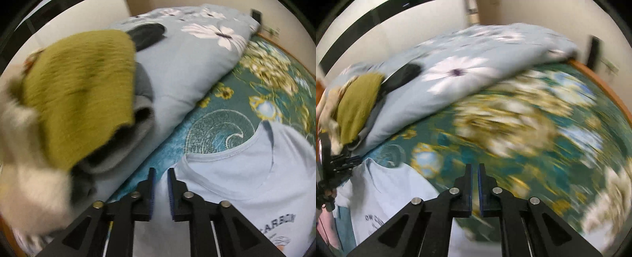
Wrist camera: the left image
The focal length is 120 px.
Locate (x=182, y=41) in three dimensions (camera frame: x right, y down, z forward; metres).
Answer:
(0.060, -0.261, 0.245)

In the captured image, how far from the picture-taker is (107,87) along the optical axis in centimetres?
11.6

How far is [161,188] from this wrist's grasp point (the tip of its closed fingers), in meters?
0.04

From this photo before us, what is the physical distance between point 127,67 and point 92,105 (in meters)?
0.07

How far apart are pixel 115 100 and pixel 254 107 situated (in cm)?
24.9

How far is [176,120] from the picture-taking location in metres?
0.18

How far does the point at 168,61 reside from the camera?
0.703 feet

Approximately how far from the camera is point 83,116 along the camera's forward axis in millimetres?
102

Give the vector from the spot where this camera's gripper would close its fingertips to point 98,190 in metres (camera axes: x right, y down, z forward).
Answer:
(-0.084, 0.039, 0.011)

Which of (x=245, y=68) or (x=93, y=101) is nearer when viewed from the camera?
(x=93, y=101)

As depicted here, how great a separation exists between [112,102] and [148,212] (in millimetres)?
107

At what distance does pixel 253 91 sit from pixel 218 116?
13.1 centimetres

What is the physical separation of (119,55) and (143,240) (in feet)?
0.82

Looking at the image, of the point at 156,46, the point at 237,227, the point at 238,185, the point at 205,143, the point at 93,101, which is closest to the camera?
the point at 237,227

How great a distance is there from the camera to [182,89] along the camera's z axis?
0.17 meters

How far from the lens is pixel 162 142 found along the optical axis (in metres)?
0.19

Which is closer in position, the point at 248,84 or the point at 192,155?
the point at 192,155

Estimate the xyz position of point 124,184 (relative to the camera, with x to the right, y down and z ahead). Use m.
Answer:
(-0.056, 0.074, 0.178)

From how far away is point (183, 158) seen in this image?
0.16 meters

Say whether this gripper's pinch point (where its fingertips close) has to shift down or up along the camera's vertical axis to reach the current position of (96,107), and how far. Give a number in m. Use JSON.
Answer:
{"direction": "up", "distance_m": 0.065}

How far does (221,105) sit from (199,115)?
50mm

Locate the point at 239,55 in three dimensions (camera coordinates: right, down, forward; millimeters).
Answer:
(221, -225, 218)

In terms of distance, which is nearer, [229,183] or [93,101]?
[93,101]

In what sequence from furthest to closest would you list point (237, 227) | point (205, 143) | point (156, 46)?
point (156, 46) → point (205, 143) → point (237, 227)

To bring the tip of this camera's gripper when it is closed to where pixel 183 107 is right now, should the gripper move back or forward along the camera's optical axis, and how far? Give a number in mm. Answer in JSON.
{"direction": "forward", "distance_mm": 43}

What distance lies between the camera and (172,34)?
274mm

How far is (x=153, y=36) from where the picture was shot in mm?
246
